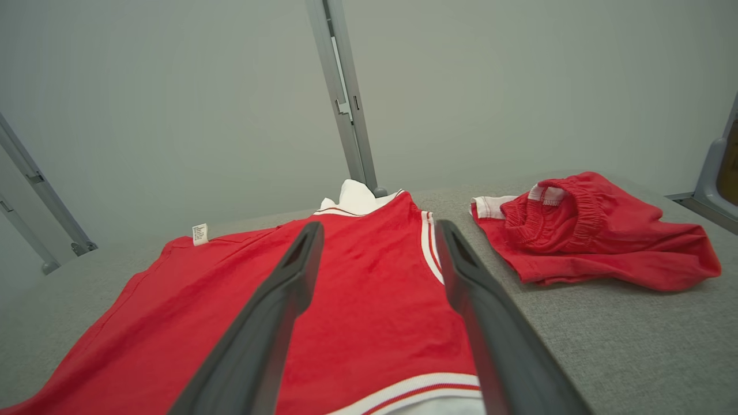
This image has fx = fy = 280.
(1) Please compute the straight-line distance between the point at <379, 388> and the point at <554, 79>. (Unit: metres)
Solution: 0.696 metres
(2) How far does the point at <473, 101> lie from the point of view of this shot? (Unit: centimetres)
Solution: 64.3 centimetres
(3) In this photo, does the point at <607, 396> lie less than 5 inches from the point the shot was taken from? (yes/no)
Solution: no
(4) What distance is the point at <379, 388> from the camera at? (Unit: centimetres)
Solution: 18.7 centimetres
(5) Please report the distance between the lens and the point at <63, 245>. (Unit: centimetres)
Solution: 82.7 centimetres
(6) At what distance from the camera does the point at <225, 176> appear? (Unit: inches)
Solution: 29.5 inches
